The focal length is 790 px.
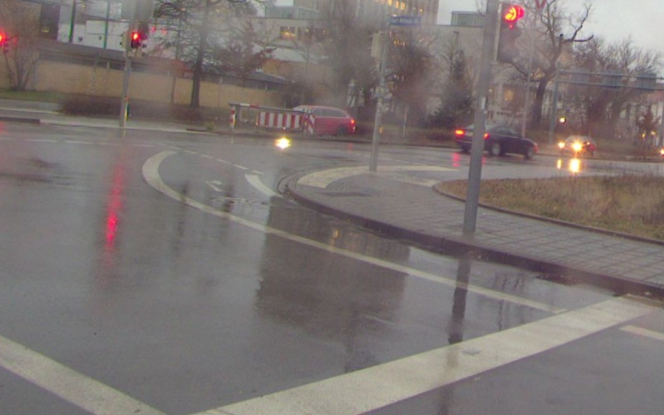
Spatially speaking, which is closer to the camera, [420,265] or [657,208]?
[420,265]

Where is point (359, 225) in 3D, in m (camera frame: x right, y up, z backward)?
(0.42, -0.25, -11.61)

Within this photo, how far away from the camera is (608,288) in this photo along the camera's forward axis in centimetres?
856

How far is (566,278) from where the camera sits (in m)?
8.96

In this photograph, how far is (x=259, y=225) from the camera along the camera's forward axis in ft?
34.9

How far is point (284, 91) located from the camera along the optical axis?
247ft

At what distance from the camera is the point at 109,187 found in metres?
12.7

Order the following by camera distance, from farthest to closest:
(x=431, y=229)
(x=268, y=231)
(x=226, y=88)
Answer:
(x=226, y=88)
(x=431, y=229)
(x=268, y=231)

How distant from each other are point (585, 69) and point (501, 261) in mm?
63861

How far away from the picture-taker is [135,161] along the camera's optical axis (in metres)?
16.3

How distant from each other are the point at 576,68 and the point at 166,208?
210 feet

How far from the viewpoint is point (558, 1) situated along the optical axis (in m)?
11.0

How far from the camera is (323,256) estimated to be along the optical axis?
9001 millimetres

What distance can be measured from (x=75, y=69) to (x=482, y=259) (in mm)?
55858

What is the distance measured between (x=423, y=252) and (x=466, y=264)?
0.55 meters

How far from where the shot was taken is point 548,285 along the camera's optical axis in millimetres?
8398

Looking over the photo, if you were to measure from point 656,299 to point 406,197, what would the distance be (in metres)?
6.66

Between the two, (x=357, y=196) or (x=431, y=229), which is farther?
(x=357, y=196)

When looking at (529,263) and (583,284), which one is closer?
(583,284)

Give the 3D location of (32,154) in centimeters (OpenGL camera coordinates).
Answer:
(-530, 99, -1582)

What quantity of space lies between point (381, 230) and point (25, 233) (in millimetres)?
4503

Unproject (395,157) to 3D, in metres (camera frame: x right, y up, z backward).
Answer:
(1.99, 1.49, -24.44)

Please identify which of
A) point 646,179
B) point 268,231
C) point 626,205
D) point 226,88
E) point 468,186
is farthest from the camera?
point 226,88
